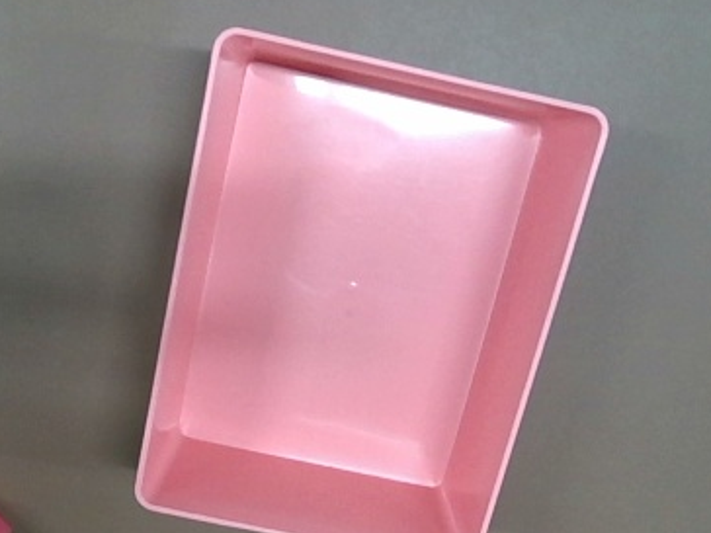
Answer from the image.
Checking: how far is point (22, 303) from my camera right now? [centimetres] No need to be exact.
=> roughly 57 cm
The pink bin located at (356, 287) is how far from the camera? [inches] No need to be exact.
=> roughly 23 in
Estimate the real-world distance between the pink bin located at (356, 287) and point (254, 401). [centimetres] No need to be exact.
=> roughly 12 cm
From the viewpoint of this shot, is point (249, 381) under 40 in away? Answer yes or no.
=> yes
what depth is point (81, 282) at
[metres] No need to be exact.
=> roughly 0.57 m
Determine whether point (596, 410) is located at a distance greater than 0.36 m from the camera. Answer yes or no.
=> yes
